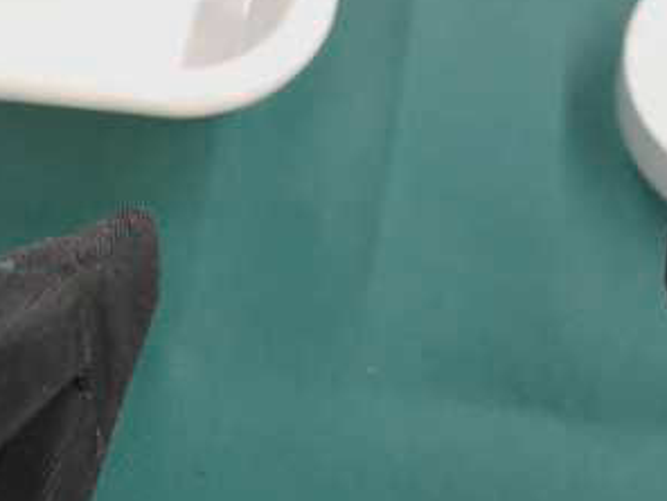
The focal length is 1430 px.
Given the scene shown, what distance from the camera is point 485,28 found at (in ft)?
1.202

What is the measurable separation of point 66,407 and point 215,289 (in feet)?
0.630

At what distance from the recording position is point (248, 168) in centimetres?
35.1

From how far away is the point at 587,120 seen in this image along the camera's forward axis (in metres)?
0.352

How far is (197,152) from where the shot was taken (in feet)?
1.162

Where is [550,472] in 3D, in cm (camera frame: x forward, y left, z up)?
(31.3, -4.8, -4.9)

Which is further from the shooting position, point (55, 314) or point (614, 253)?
point (614, 253)

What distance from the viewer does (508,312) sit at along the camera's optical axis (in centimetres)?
33.1

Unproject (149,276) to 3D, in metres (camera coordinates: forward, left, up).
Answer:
(0.163, 0.020, -0.003)

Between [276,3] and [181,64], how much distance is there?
0.127 feet

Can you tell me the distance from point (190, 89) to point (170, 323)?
0.057 m

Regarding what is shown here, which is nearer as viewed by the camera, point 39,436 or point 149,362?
point 39,436

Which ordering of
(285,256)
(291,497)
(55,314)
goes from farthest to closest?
(285,256) → (291,497) → (55,314)

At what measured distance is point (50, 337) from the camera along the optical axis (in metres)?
0.133

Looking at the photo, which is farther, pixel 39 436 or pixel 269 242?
pixel 269 242

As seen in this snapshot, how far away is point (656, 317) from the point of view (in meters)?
0.328

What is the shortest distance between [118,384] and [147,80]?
0.165 metres

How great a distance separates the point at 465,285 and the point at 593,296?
3.0cm

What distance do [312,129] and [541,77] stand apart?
0.060 m

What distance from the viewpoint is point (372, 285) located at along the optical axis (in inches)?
13.21

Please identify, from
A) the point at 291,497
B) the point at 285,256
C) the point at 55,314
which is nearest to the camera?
the point at 55,314

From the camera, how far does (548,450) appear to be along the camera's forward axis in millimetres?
316

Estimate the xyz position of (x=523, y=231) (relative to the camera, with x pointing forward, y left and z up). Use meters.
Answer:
(0.340, -0.046, 0.004)
